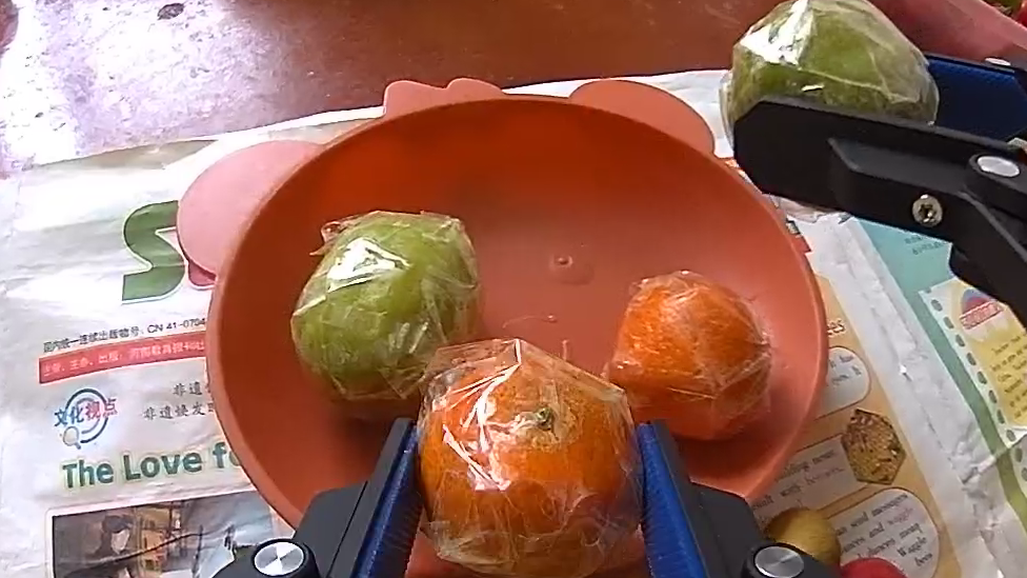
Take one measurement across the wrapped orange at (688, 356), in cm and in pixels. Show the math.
Real size ≈ 3.9 cm
Endpoints: (619, 326), (770, 391)
Size in the image = √((770 - 619)² + (391 - 326)²) = 164 px
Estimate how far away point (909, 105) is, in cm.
10.4
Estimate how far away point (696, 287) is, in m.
0.148
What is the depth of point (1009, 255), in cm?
7.0
